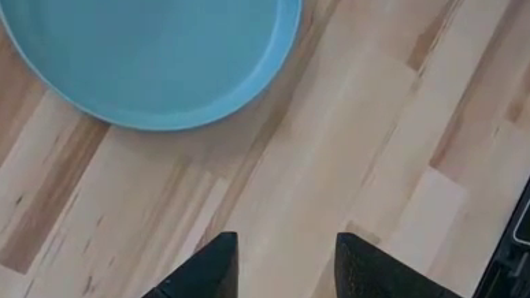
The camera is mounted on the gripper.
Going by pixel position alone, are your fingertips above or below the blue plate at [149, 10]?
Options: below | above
below
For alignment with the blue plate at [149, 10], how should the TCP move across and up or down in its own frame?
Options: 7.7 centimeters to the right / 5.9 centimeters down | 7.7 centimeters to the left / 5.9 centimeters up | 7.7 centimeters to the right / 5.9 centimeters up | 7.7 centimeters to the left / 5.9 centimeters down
7.7 centimeters to the left / 5.9 centimeters up
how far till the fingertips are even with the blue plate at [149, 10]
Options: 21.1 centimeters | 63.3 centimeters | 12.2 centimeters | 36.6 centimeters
21.1 centimeters
